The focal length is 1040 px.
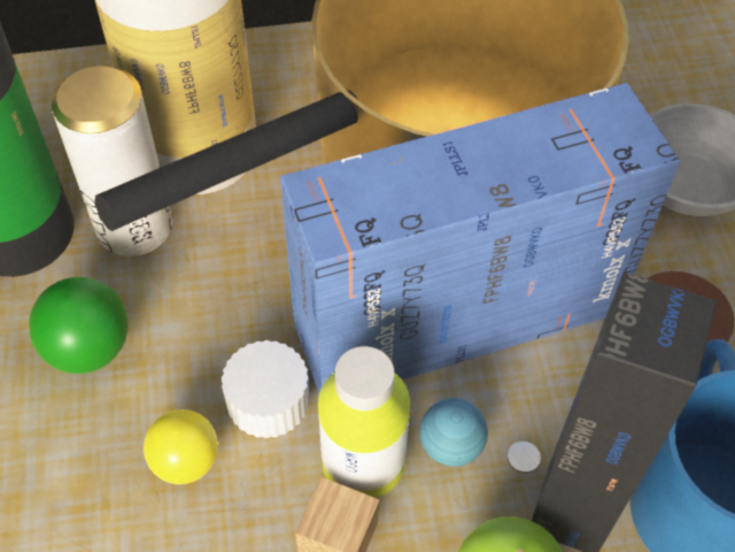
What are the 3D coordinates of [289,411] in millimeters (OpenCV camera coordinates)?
(-46, 79, 609)

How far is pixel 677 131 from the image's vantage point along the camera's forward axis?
0.744 meters

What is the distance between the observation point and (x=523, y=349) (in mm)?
663

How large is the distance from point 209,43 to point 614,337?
1.056 feet

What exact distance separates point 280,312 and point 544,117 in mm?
218

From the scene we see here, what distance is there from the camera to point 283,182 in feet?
1.771

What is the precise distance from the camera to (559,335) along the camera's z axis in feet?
2.195

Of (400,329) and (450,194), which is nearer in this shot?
(450,194)

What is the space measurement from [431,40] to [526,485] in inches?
14.18

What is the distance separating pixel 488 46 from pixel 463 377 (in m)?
0.284

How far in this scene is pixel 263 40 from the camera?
2.674ft

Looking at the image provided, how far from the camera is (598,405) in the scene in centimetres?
45.6

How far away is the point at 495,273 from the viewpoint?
1.901ft

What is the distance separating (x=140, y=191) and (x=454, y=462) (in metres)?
0.234

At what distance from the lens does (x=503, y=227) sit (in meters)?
0.543

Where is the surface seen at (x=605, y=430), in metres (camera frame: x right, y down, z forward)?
(0.107, 0.070, 0.471)

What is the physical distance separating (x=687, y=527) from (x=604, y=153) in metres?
0.198

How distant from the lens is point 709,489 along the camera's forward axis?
1.996ft

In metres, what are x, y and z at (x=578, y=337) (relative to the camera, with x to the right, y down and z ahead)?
(0.134, 0.039, 0.668)
